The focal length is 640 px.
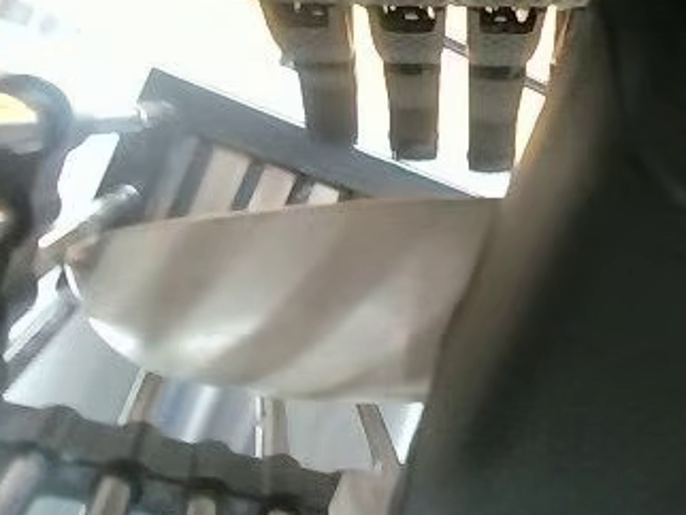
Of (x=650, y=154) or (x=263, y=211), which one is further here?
(x=263, y=211)

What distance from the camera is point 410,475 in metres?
0.080

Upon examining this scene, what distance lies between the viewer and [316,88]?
0.432 feet

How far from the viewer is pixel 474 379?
0.221ft

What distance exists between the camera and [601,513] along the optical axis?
0.210 feet

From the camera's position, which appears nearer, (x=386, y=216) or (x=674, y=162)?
(x=674, y=162)

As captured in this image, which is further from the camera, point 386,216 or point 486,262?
point 386,216

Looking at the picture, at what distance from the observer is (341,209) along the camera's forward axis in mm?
102

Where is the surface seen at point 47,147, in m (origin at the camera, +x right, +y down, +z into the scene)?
(-0.045, -0.018, 0.111)

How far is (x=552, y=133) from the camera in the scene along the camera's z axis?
0.191ft

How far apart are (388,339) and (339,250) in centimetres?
1.6

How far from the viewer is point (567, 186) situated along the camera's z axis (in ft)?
0.184

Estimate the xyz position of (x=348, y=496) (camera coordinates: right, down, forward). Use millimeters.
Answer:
(1, 39, 112)

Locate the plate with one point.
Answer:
(260, 311)

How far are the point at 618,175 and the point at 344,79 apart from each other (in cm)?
8.7

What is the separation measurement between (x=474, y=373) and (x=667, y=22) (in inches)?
1.54

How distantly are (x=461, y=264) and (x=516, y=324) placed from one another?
0.031 m

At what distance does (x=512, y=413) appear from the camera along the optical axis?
0.064 metres
